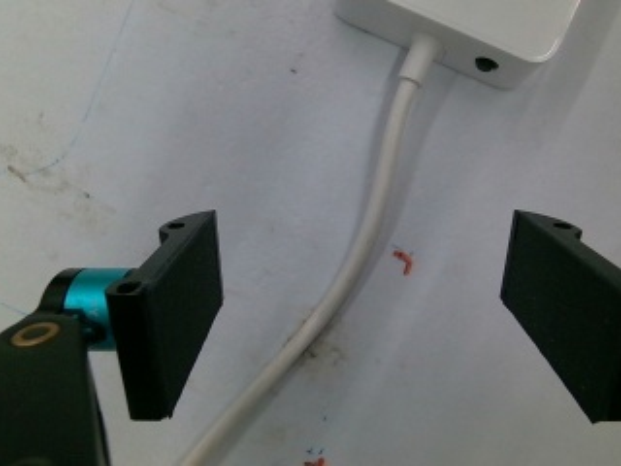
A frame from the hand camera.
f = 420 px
Estimate the distance from the camera to the point at column 66, row 276. Use millimetres. Use a full sentence.
=> The point at column 66, row 276 has a depth from the camera of 84 mm.
Estimate the distance from the camera to the point at column 286, row 228. Use millimetres. Use a full sentence.
=> In camera coordinates, the point at column 286, row 228 has a depth of 181 mm.
Is the gap between the camera and the point at column 371, row 24 smaller than 80 mm?
=> No.
Tell me the distance from the viewpoint to the point at column 257, row 99. Use millimetres. Use a full sentence.
=> The distance between the lens and the point at column 257, row 99 is 181 mm.
